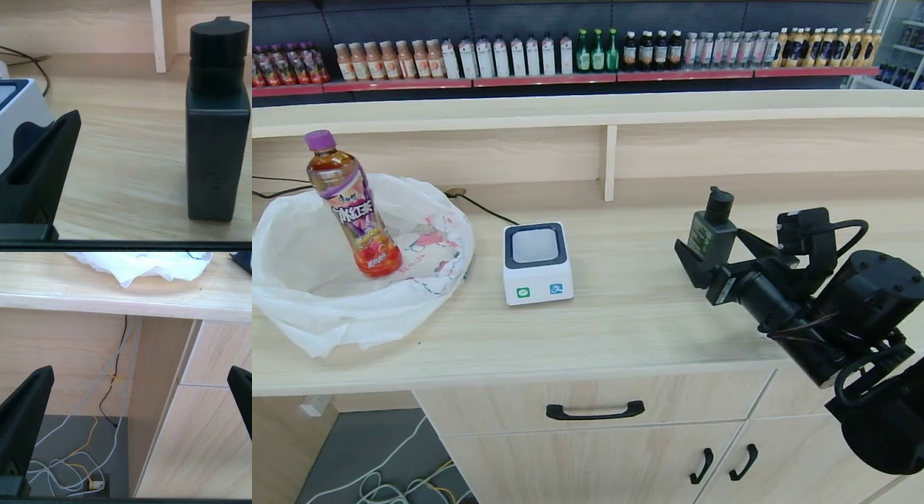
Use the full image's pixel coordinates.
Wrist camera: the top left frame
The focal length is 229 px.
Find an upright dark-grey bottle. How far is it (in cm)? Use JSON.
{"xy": [217, 140], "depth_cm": 12.4}
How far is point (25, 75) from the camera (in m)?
0.498
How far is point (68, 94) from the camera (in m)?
0.393
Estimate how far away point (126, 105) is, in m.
0.339
